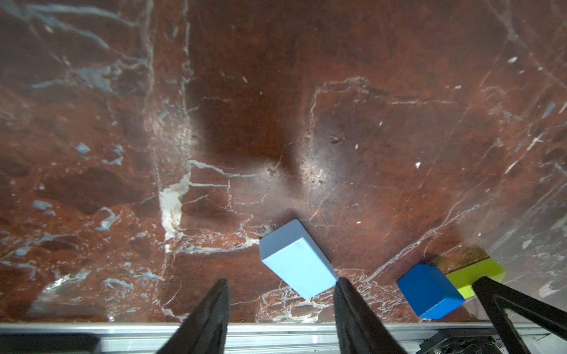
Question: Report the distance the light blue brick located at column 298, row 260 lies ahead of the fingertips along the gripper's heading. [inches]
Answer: 1.0 inches

